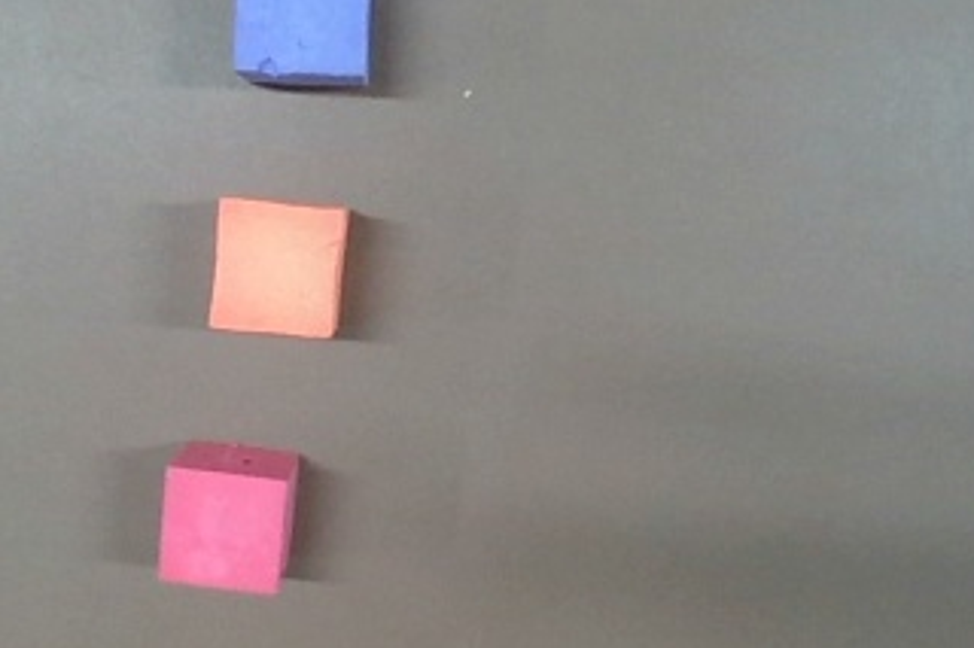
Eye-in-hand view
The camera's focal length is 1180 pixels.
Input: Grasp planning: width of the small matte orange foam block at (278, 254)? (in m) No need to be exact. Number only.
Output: 0.06
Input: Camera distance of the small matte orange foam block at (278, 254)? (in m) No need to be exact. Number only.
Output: 0.56
